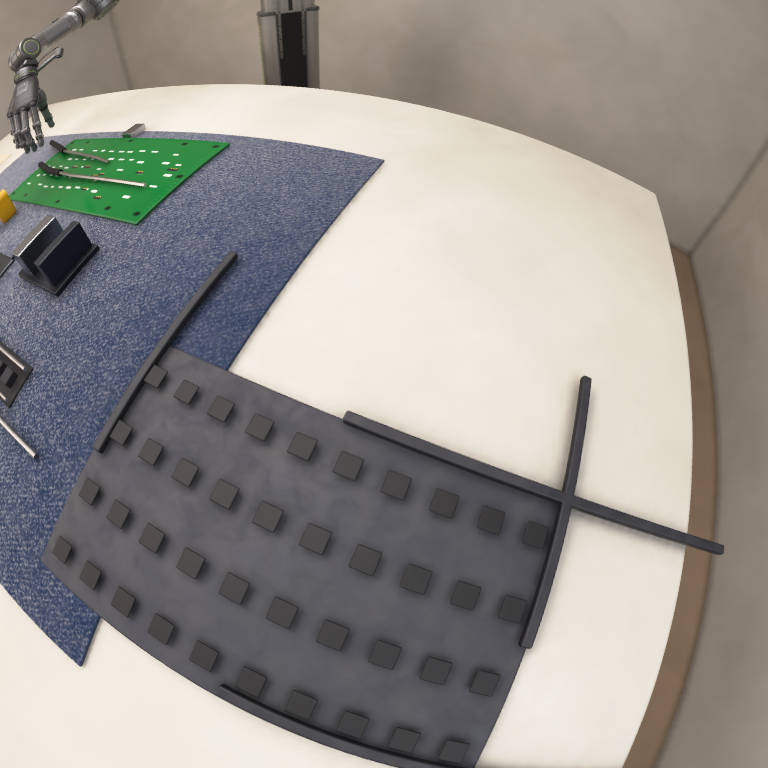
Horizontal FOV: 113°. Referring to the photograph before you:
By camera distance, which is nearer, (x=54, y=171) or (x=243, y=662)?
(x=243, y=662)

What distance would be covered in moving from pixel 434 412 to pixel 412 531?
5.53 inches

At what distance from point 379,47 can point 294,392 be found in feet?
7.284

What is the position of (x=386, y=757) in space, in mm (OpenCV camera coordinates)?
(2, 359, 251)

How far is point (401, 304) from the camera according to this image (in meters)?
0.519

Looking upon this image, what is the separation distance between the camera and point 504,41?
136.0cm

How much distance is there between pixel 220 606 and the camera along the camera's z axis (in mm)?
323

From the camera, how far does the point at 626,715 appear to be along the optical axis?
276 mm

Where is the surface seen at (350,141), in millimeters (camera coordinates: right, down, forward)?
(-73, -527, 731)

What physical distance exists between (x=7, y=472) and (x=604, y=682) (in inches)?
31.89

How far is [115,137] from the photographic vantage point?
76.9 cm

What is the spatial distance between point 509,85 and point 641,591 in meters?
2.236

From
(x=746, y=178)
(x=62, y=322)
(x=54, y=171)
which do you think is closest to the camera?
(x=62, y=322)

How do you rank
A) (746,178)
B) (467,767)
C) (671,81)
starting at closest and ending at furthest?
(467,767), (671,81), (746,178)

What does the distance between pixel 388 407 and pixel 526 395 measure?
175 millimetres

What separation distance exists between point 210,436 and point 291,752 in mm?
361

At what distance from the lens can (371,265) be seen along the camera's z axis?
0.550 metres

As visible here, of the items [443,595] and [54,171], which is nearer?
[443,595]

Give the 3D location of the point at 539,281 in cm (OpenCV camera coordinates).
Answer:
(24.4, -16.1, 56.2)

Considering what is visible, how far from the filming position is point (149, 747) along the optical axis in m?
0.234

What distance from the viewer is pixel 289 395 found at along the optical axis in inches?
17.56

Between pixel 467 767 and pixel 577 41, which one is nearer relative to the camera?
pixel 467 767

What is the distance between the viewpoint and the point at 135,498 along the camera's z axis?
364 mm
